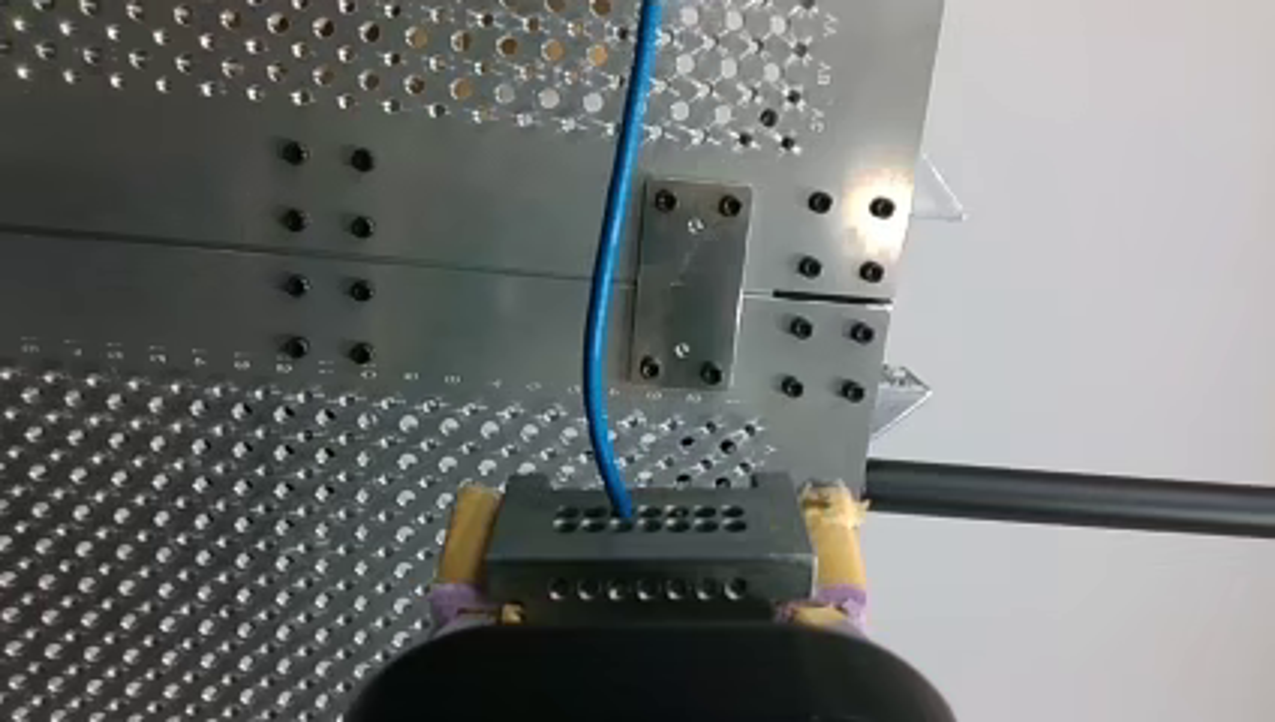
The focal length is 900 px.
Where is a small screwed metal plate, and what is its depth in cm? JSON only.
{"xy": [693, 287], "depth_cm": 42.9}
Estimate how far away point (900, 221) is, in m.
0.429
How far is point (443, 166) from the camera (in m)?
0.412
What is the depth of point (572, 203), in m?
0.419
